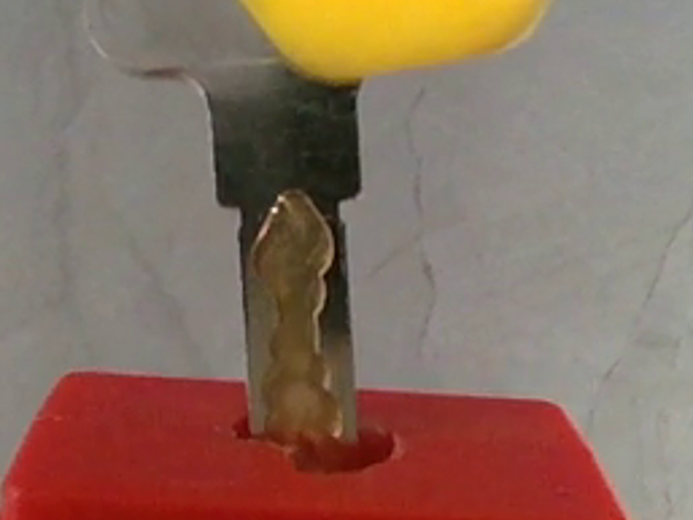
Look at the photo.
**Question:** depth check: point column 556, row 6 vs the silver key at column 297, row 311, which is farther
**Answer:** point column 556, row 6

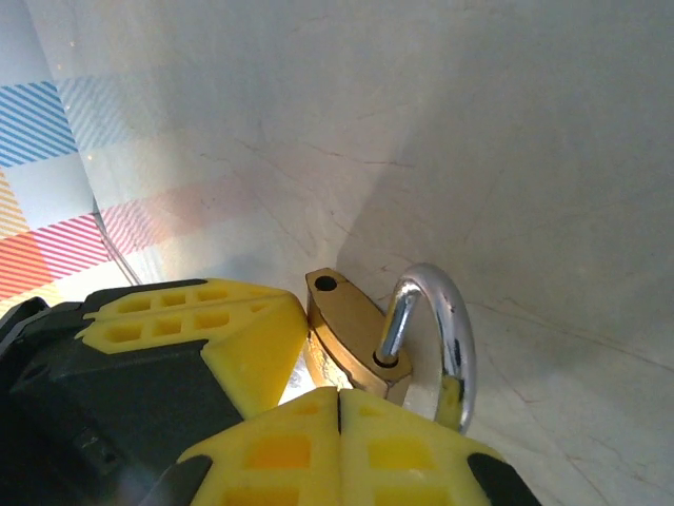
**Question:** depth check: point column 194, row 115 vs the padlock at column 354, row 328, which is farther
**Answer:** point column 194, row 115

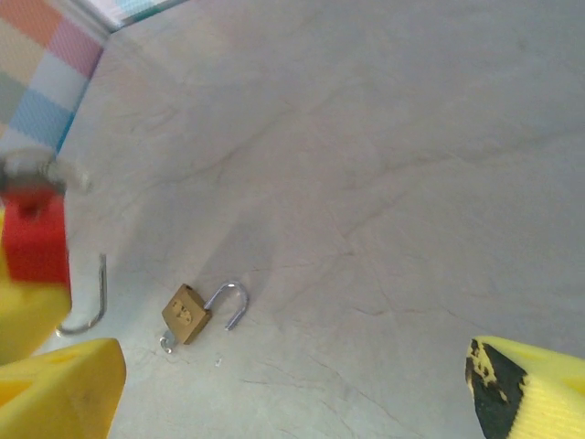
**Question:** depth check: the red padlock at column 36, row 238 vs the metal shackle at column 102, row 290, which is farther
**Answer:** the metal shackle

